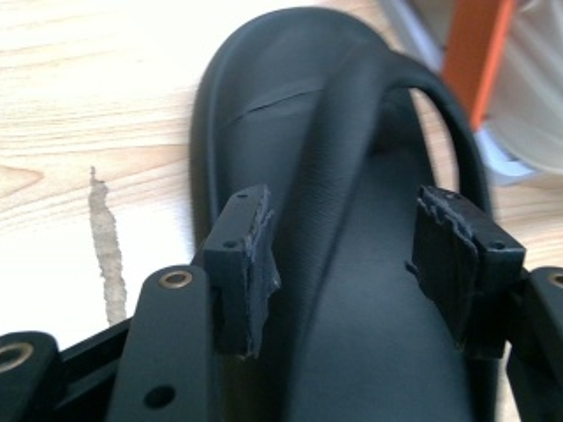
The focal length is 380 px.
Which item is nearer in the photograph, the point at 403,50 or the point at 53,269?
the point at 53,269

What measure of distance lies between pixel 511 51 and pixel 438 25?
0.170 ft

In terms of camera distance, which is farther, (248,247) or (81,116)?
(81,116)

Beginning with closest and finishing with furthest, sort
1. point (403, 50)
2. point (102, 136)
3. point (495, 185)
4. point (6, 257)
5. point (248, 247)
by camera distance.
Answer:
1. point (248, 247)
2. point (6, 257)
3. point (102, 136)
4. point (495, 185)
5. point (403, 50)

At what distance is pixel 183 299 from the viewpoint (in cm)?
6.7

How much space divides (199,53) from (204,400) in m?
0.189

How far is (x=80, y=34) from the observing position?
0.190 m

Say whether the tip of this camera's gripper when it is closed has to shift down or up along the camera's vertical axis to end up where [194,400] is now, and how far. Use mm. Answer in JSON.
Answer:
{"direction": "down", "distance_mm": 17}

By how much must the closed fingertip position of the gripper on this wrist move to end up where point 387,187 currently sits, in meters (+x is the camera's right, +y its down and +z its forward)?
(0.036, -0.018, 0.078)

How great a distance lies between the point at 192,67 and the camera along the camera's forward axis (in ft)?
0.645

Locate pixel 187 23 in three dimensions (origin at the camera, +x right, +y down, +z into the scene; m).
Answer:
(-0.050, -0.101, 0.206)

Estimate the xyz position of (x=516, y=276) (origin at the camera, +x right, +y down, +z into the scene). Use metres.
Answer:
(0.046, 0.013, 0.071)

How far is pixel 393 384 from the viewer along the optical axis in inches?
6.05

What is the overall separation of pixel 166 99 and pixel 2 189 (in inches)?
3.04

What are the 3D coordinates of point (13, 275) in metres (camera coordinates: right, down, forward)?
(-0.099, 0.024, 0.146)

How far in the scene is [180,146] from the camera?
7.05 inches

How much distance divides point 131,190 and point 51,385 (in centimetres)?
11.9

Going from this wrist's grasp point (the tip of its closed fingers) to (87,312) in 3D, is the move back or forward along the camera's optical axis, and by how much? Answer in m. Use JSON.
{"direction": "forward", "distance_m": 0.035}

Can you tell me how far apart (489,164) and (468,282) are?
152 mm

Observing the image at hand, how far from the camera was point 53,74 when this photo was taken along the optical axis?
17.9cm

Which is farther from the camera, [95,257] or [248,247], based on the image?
[95,257]

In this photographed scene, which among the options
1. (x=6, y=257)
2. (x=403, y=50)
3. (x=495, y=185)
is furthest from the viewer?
(x=403, y=50)

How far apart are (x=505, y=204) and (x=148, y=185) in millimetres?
188

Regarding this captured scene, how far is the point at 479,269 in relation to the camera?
72mm

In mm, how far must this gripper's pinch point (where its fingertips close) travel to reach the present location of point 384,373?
80

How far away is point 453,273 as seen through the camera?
0.269 ft

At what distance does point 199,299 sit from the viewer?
6.7cm
